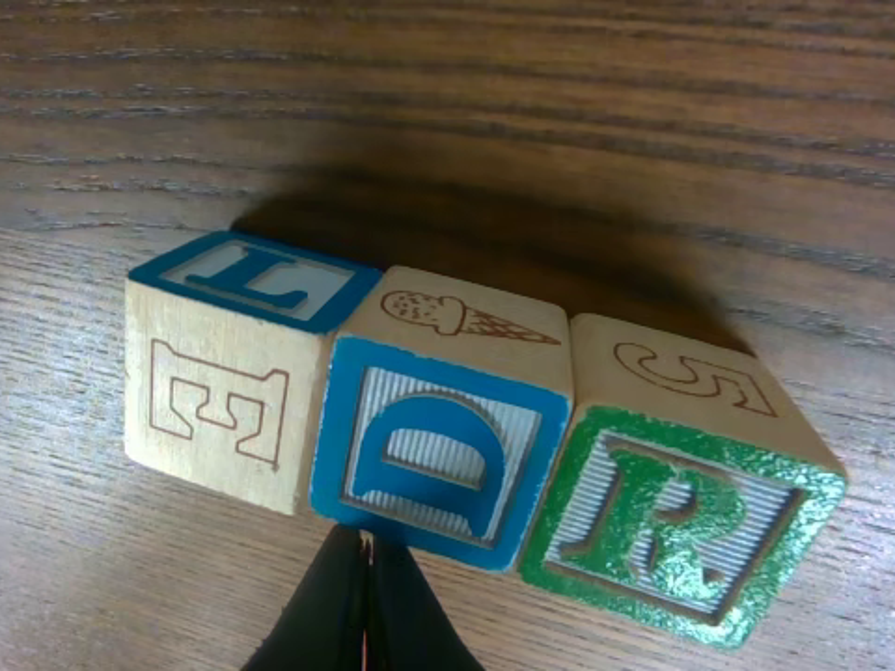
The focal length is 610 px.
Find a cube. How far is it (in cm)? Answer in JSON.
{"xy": [696, 491], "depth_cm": 7.0}
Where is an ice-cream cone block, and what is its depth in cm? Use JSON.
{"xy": [439, 314], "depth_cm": 8.4}
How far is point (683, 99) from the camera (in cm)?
8.2
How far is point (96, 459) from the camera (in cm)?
13.9
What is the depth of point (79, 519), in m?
0.148
